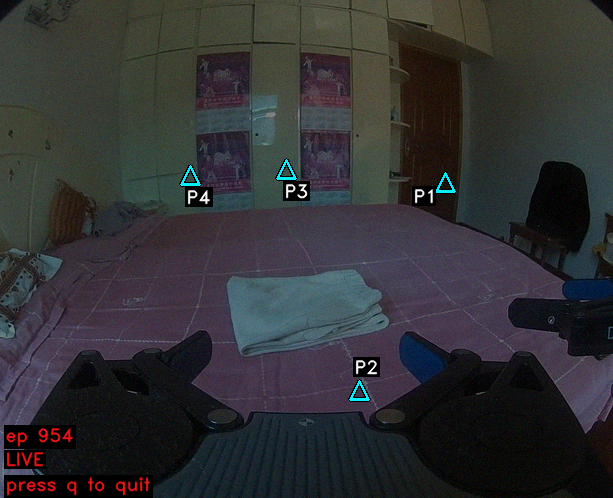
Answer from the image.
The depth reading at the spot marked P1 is 10 feet.
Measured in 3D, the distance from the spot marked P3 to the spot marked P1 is 6 feet.
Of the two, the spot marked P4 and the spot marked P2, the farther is the spot marked P4.
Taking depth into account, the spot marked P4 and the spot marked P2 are 6 feet apart.
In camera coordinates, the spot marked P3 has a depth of 7 feet.
